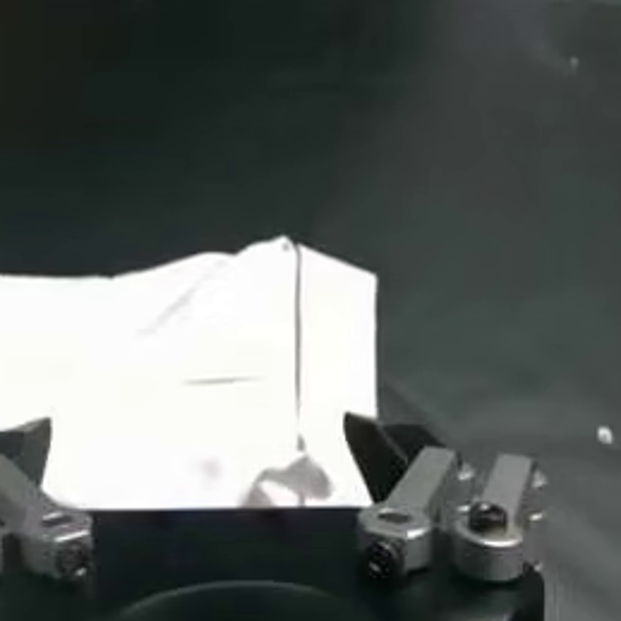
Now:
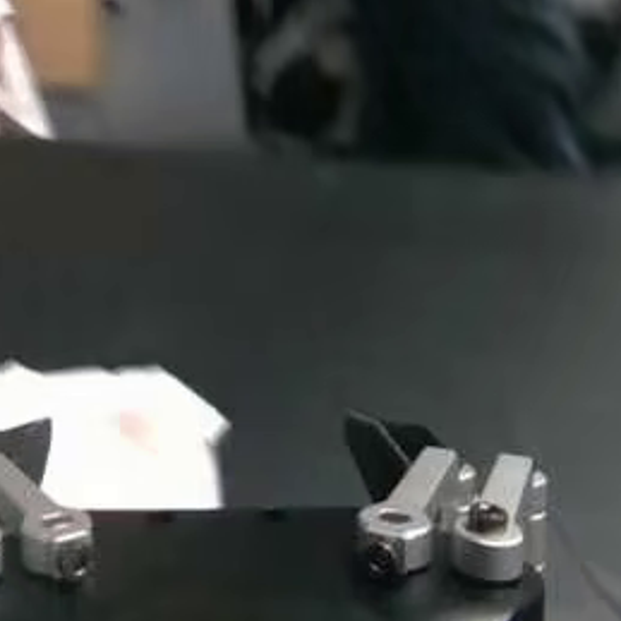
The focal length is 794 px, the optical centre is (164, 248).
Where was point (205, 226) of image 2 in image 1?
out of view
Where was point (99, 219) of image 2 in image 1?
out of view
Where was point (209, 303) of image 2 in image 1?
out of view
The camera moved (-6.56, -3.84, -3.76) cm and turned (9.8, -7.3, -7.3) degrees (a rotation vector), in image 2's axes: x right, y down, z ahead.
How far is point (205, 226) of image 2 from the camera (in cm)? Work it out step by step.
Same point in image 1: out of view, so can't triangulate
Depth ≈ 64.4 cm
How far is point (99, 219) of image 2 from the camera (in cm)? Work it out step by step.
Same point in image 1: out of view, so can't triangulate
Depth ≈ 66.1 cm
